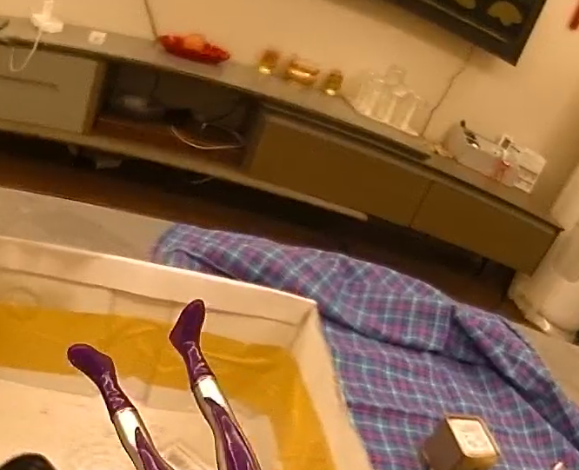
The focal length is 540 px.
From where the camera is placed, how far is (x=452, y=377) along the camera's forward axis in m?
0.57

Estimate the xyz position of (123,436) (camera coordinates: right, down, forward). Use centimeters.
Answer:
(-4.1, 4.9, 12.1)

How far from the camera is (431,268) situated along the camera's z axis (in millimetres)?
1976

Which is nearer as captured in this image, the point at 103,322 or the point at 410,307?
the point at 103,322

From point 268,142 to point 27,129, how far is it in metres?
0.72

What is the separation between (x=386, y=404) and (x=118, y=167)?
151.4 cm

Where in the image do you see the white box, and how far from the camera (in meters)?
[148,271], 0.320 meters

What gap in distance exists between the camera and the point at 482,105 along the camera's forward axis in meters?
1.99

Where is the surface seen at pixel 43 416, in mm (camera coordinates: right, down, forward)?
(-171, 120, 329)

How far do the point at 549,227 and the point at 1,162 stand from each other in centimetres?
191.4

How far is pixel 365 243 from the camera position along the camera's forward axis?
6.223 ft

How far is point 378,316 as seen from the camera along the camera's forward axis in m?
0.61

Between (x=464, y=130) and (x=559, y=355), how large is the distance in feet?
4.42

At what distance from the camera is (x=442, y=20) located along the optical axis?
1708mm

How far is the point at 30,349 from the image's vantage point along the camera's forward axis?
332 millimetres

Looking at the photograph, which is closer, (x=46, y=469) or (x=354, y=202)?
(x=46, y=469)

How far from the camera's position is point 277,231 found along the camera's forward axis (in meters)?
1.77
